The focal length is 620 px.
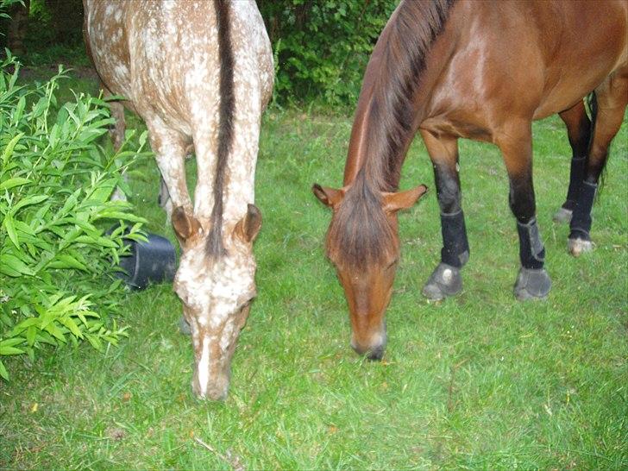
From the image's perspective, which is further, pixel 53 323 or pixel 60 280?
pixel 60 280

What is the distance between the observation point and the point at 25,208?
117 inches

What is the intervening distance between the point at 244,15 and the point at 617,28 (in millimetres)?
2477

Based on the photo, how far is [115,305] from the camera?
145 inches

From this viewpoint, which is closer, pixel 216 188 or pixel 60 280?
pixel 216 188

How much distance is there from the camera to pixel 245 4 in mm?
3777

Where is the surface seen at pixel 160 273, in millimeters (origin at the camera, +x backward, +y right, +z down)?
(-4117, -1020, 256)

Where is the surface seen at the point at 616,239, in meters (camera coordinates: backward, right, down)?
(-5.13, 2.51, 0.03)

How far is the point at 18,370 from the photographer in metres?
3.33

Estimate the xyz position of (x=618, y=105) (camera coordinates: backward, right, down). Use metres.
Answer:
(-4.80, 2.36, -1.01)

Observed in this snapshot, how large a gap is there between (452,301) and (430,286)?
0.19 m

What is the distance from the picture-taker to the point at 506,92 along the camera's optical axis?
3.52 meters

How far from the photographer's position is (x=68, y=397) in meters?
3.21

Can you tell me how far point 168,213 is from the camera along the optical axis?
194 inches

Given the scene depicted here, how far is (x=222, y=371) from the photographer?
2990mm

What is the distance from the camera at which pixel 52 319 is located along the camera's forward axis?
268 centimetres

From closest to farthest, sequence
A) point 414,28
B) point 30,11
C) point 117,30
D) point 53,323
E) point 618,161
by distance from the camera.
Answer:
point 53,323, point 414,28, point 117,30, point 618,161, point 30,11

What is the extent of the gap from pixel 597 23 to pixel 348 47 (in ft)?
12.6

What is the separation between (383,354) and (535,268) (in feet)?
4.92

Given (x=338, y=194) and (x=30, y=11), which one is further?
(x=30, y=11)

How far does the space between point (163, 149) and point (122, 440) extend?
176 centimetres

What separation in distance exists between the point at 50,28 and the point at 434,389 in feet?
29.9

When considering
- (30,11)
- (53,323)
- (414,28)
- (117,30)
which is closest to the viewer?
(53,323)
